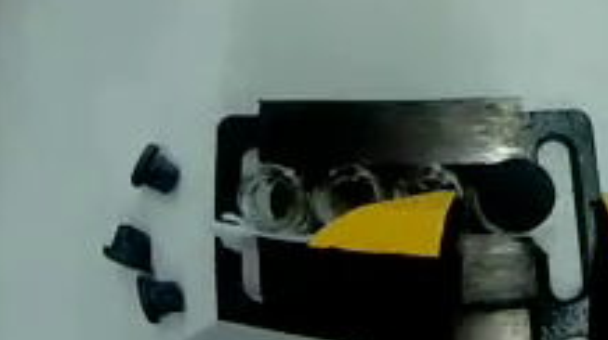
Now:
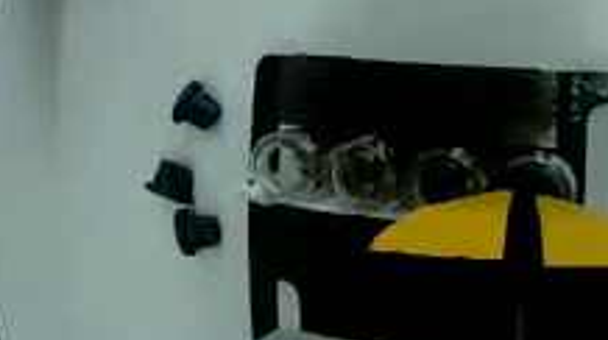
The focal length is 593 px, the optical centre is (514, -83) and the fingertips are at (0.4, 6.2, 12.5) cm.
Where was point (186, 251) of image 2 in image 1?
[151, 318]
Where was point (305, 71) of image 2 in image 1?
[266, 118]
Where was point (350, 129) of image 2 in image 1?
[324, 164]
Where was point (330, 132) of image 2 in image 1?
[305, 168]
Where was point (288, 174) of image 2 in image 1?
[262, 211]
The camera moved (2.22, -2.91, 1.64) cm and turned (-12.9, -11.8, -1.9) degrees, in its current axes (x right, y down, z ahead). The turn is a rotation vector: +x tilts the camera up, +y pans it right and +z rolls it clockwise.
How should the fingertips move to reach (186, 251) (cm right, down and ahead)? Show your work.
Same point in image 1: (151, 318)
Lens distortion: too large to triangulate
Depth by eye ≈ 16.7 cm
Right of the camera ≈ -12.0 cm
Down from the camera ≈ 12.2 cm
Offset = (right, down, depth) − fingertips = (-12.0, 12.2, 16.7) − (0.4, 6.2, 12.5) = (-12.4, 6.0, 4.2) cm
Would closing now pinch that exact spot? no
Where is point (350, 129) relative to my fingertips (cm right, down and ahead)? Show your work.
Same point in image 1: (324, 164)
Lens distortion: large, but it has little effect on this depth
Without the rotation = (324, 164) rotated by (12.9, 11.8, 1.9) degrees = (455, 8)
Shift in y = 8 − 129 = -121 px
Pixels from centre = 8 − (-83) = 91 px
Depth = (focal length × move down − pixels from centre × move ahead) ÷ shift = (593 × (-2.91) − 91 × 1.64) ÷ (-121) = (-1725.63 − 149.24) ÷ (-121) = -1874.87 ÷ (-121) = 15.5 cm
Right of the camera ≈ -4.6 cm
Down from the camera ≈ 6.0 cm
Offset = (right, down, depth) − fingertips = (-4.6, 6.0, 15.5) − (0.4, 6.2, 12.5) = (-5.0, -0.2, 3.0) cm
Would closing now pinch that exact spot? no
